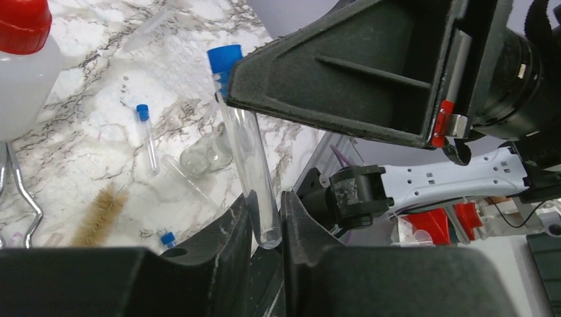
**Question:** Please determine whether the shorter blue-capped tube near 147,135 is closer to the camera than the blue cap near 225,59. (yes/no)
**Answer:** No

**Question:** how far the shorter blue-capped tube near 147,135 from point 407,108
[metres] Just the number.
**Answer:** 0.298

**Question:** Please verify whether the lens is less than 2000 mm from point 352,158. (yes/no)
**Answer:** Yes

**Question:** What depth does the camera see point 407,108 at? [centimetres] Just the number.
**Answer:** 12.1

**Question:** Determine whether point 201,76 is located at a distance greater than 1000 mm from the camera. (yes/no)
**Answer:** No

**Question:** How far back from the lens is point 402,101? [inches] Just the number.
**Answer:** 4.8

